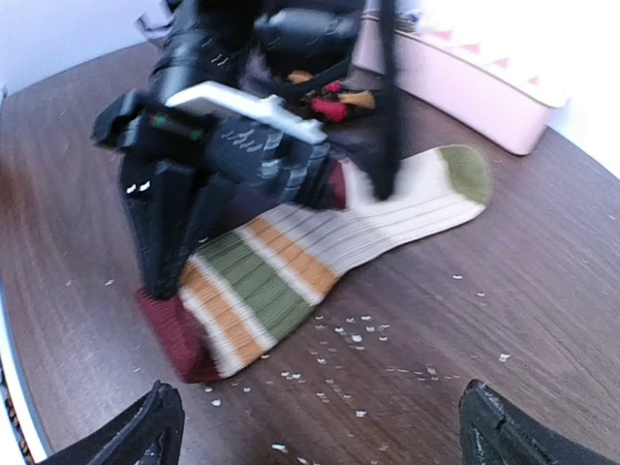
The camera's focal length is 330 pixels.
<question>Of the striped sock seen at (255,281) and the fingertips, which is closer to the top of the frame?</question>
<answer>the striped sock seen at (255,281)</answer>
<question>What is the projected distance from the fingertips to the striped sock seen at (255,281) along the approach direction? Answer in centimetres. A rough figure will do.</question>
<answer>11</answer>
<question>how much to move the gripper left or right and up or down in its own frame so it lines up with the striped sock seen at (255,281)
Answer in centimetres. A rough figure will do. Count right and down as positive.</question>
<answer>-4, 2</answer>
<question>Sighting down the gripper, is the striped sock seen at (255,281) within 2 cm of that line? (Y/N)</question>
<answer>N</answer>
